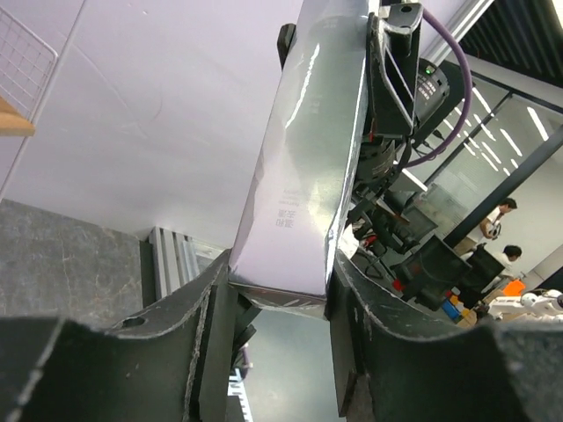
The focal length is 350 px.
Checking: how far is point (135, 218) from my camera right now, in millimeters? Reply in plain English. Approximately 707 millimeters.
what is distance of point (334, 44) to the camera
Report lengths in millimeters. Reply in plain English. Its depth is about 155 millimeters.
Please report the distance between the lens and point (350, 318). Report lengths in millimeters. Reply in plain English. Depth: 79 millimeters.
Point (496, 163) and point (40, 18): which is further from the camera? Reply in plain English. I'd go with point (496, 163).
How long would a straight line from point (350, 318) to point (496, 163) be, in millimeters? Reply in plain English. Estimated: 4578 millimeters.
